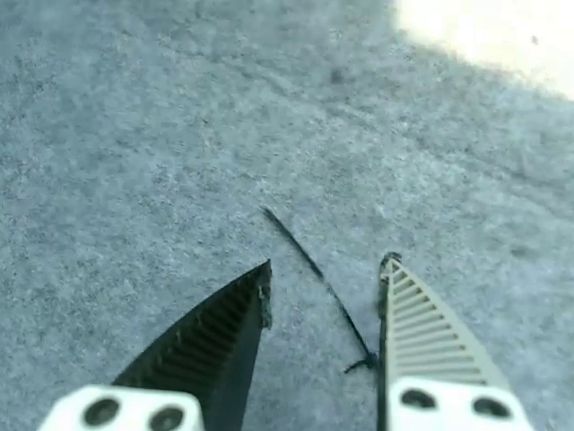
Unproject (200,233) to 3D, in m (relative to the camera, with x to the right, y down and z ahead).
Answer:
(-0.038, 0.008, 0.176)

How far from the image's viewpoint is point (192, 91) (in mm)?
177

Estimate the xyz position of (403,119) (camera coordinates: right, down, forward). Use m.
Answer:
(0.045, -0.037, 0.155)

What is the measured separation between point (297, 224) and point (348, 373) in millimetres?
63

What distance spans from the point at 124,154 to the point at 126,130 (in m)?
0.011

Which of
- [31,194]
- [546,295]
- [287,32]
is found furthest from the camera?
[31,194]

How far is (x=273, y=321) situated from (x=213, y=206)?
54mm

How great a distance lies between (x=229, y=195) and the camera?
173mm

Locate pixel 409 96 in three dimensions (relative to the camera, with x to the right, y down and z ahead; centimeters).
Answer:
(4.7, -4.5, 15.5)

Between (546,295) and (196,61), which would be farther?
(196,61)

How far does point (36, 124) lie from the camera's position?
19.7 cm

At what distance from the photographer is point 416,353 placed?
0.291ft

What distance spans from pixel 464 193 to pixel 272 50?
0.095 m

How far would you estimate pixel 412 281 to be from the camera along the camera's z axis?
0.118m

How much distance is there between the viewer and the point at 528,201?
0.145 meters

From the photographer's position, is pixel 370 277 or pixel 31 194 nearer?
pixel 370 277

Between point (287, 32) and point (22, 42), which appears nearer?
point (287, 32)

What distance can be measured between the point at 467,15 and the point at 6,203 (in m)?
0.223

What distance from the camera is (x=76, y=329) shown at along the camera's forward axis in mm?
192

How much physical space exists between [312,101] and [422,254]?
0.074 meters

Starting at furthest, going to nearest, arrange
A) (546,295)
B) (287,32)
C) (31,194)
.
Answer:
(31,194) > (287,32) > (546,295)

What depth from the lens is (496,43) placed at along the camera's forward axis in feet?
0.485

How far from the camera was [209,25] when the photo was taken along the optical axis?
6.89 inches
